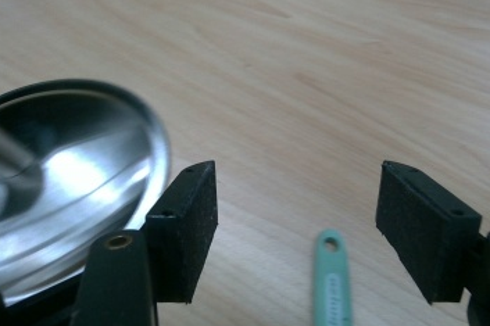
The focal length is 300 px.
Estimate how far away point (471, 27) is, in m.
0.24
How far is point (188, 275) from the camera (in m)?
0.07
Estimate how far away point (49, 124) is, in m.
0.19
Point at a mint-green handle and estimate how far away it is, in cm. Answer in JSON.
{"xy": [331, 271], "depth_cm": 14.9}
